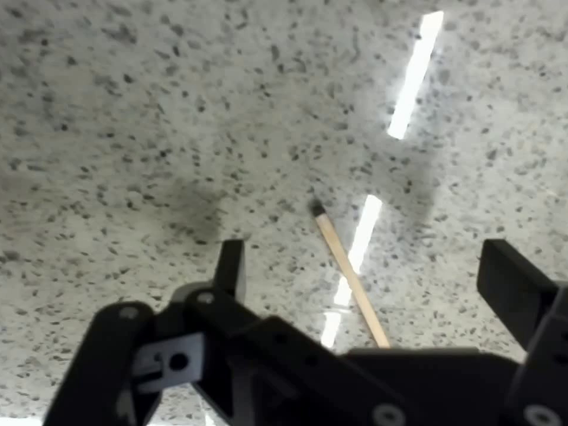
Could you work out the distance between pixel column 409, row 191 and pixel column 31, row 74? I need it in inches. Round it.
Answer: 6
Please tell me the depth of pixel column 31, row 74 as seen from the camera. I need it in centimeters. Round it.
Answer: 14
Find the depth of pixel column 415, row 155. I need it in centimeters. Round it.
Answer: 17
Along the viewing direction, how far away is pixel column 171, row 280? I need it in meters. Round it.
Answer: 0.18
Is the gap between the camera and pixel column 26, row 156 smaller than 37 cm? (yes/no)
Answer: Yes
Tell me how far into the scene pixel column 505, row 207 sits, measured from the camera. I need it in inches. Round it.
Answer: 7
